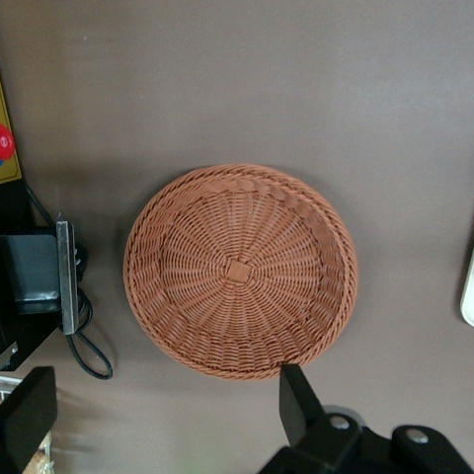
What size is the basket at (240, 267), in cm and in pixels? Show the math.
Physical span ≈ 28.9 cm
Edges: (123, 272), (356, 272)
Apparent span = 356 − 123 = 233 px
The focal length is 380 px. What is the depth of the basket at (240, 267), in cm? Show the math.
Depth = focal length × physical span / apparent span = 380 × 28.9 / 233 = 47.1 cm
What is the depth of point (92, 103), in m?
0.486
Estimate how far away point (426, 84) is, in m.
0.434
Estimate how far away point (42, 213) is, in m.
0.539
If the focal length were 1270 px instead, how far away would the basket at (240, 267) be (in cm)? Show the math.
Depth = focal length × physical span / apparent span = 1270 × 28.9 / 233 = 157.5 cm
